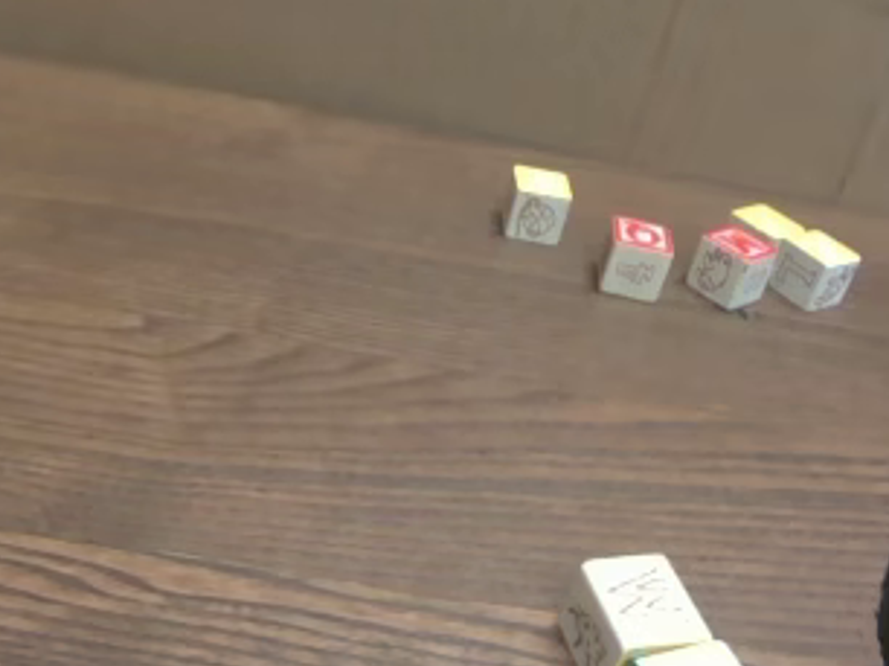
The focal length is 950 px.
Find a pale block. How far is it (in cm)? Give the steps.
Location: (626, 612)
Edges: (569, 648), (678, 582)
Size in the image = √((678 − 569)² + (648 − 582)²) = 127 px
Real size ≈ 3.9 cm
Depth = focal length × real size ÷ size in the image = 950 × 3.9 ÷ 127 = 29.2 cm
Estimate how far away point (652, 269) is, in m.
0.47
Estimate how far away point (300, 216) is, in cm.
49.6
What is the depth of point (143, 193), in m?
0.49
